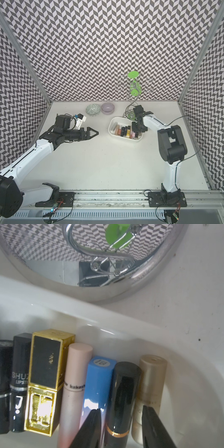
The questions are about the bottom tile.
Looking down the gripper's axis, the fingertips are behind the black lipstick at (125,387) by 1.2 centimeters.
